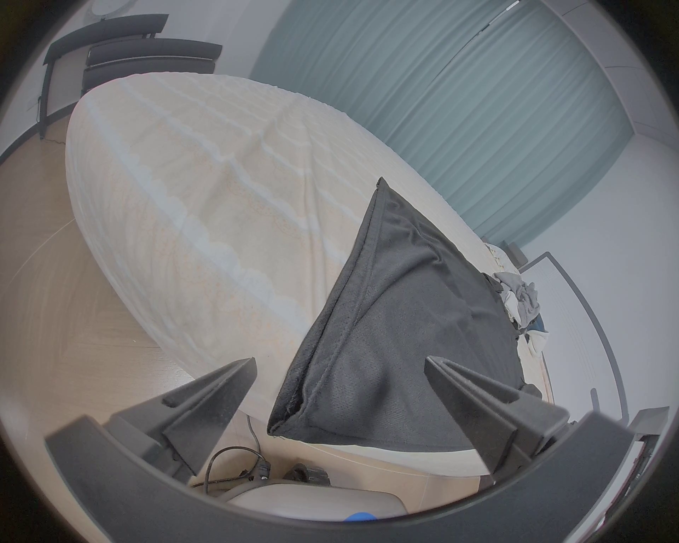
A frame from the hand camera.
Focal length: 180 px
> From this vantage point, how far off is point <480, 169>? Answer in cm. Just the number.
119.7
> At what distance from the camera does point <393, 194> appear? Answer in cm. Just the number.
33.8
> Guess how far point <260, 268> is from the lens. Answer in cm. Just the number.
11.8
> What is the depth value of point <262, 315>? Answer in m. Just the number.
0.106
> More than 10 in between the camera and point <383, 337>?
No
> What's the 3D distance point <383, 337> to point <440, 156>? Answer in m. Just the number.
1.745
